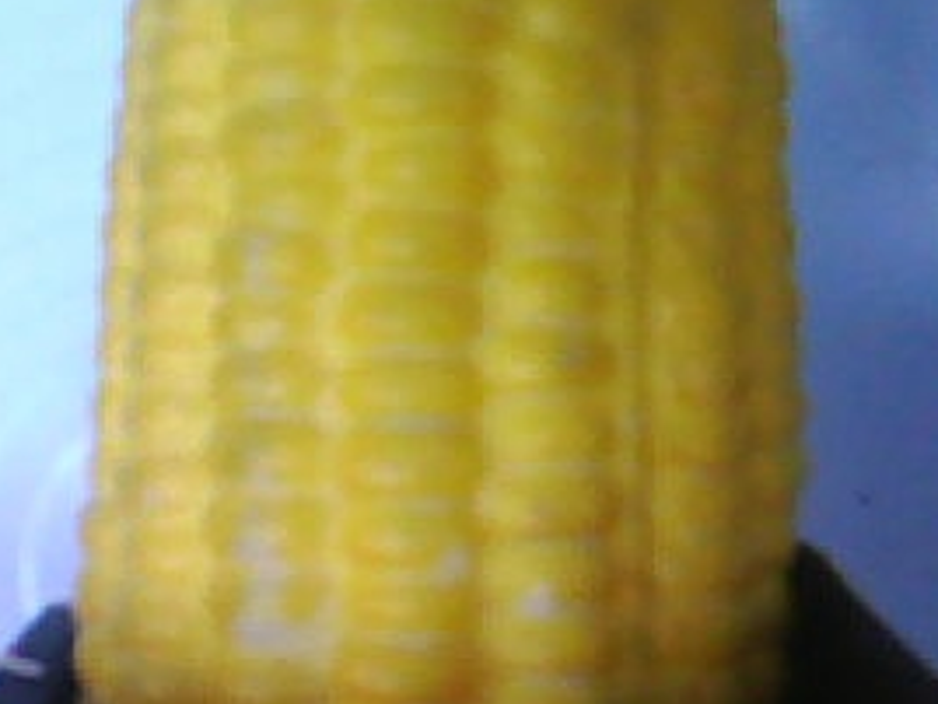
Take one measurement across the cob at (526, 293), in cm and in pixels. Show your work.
Physical size ≈ 4.1 cm
Endpoints: (106, 298), (796, 291)
Size in pixels = √((796 - 106)² + (298 - 291)²) = 690 px
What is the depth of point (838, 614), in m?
0.099
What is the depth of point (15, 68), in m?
0.176
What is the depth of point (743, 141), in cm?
10.2
